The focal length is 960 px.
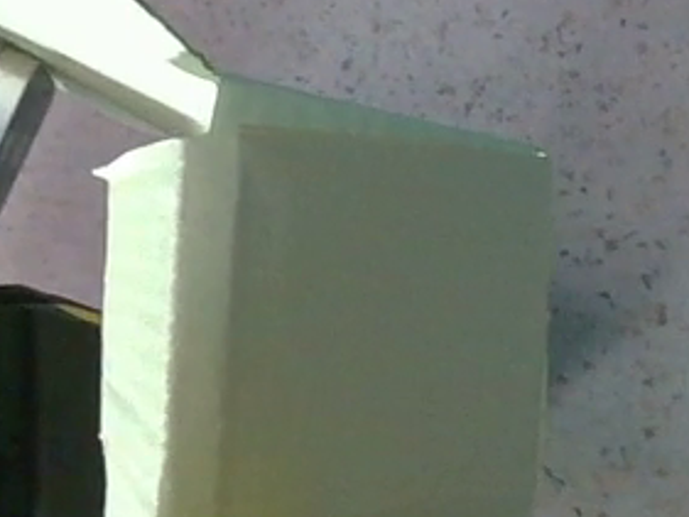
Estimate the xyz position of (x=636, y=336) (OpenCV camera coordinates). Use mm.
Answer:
(63, 17, 222)

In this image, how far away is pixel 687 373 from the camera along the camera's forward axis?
0.212 metres

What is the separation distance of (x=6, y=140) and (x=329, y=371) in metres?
0.146

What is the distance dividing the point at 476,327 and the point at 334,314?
17 mm

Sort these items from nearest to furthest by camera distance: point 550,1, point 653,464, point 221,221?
point 221,221
point 653,464
point 550,1

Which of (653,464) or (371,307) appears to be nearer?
(371,307)

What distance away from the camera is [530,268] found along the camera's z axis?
10.7 centimetres

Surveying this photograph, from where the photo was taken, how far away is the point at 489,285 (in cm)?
10.4

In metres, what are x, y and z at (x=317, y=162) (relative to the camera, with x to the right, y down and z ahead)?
(-0.003, -0.009, 0.093)

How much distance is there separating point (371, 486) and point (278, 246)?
0.99 inches

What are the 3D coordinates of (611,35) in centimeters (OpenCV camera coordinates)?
(6.4, -5.5, 24.3)

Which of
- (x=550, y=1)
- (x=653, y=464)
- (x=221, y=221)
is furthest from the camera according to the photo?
(x=550, y=1)

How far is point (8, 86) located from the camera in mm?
206

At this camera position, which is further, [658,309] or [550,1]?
[550,1]

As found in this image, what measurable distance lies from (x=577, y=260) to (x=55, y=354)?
0.124 m

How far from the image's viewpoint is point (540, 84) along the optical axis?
254 millimetres

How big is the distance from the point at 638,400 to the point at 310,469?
0.143 metres

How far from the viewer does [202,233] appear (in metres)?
0.088

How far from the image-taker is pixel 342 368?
9.4 cm

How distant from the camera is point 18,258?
43.8 cm

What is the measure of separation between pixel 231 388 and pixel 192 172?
2.0cm

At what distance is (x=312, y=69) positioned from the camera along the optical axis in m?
0.318
